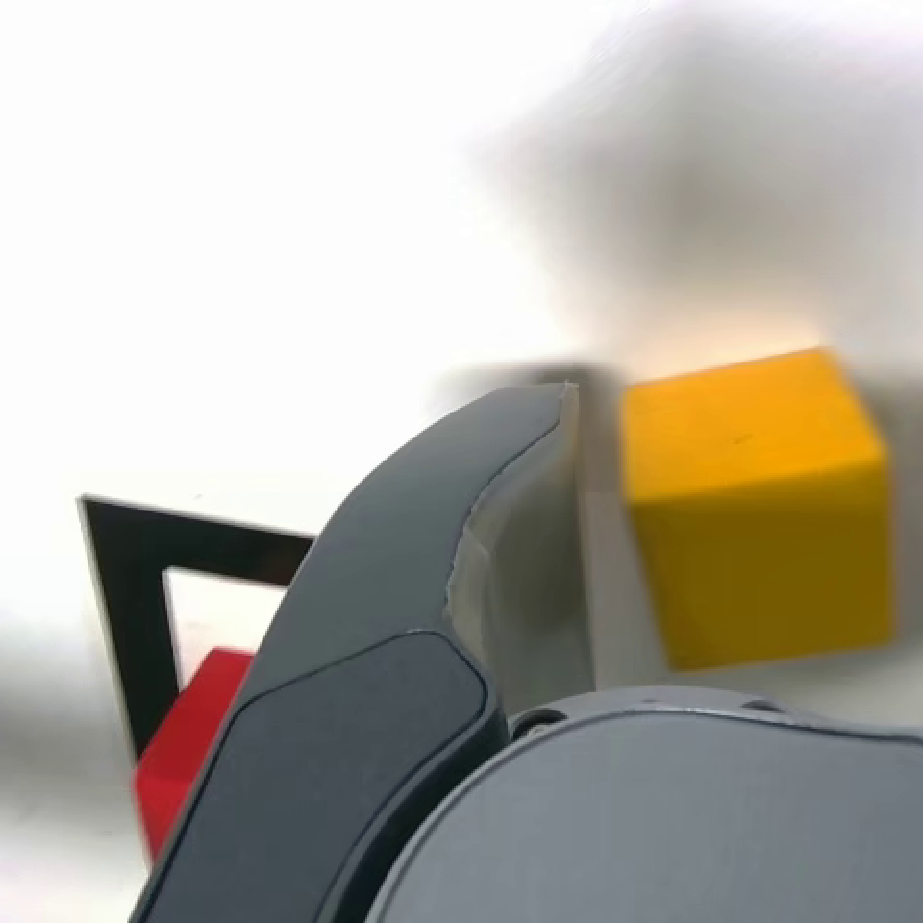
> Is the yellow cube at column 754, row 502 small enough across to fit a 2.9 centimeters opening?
no
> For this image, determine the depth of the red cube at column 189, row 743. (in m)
0.172 meters
